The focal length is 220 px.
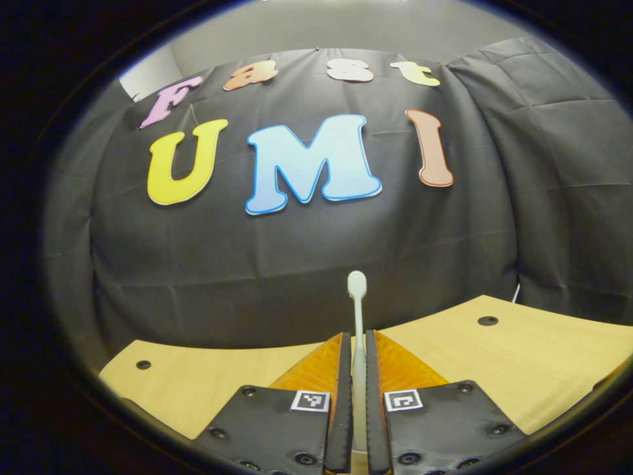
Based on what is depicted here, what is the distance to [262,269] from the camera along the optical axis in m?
0.619

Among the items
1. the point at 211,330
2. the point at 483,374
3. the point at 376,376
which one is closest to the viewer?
the point at 376,376

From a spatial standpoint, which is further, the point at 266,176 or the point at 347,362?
the point at 266,176

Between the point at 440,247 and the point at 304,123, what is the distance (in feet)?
2.403

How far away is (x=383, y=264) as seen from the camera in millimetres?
642

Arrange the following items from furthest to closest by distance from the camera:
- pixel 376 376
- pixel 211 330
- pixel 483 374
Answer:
1. pixel 211 330
2. pixel 483 374
3. pixel 376 376

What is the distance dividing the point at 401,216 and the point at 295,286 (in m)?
0.432

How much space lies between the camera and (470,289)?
668 millimetres

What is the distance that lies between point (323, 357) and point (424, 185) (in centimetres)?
76.6

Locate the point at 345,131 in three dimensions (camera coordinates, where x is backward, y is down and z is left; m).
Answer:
(-0.686, -0.445, -0.090)

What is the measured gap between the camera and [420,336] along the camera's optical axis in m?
0.388

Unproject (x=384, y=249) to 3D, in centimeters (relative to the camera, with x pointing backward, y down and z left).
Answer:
(-64.7, 4.4, -21.5)

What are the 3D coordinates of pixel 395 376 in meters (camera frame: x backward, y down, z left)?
(-0.066, 0.066, -0.030)

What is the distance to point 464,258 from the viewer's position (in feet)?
2.208

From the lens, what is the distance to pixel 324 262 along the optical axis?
63.3 cm

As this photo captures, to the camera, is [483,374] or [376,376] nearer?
[376,376]

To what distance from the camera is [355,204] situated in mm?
656

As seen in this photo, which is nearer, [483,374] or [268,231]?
[483,374]

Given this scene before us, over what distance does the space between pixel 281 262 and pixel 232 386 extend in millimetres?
416

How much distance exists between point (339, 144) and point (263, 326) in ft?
2.413

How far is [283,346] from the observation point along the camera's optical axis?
0.596 meters

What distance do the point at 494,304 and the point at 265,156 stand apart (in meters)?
0.900

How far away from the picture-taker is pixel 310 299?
620 mm
